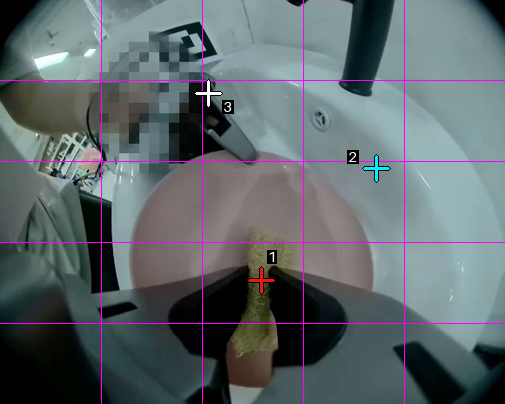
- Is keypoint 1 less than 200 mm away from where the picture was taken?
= Yes
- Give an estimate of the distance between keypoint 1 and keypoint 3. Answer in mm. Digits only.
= 186
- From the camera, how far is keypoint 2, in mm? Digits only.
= 104
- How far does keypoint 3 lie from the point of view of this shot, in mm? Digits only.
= 110
